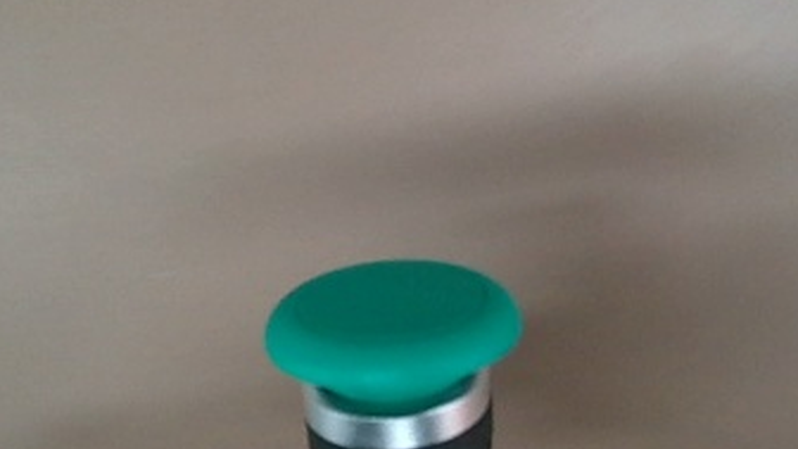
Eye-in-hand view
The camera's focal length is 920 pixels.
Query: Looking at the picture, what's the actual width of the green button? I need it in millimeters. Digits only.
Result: 39
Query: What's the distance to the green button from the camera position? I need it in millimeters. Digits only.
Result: 137
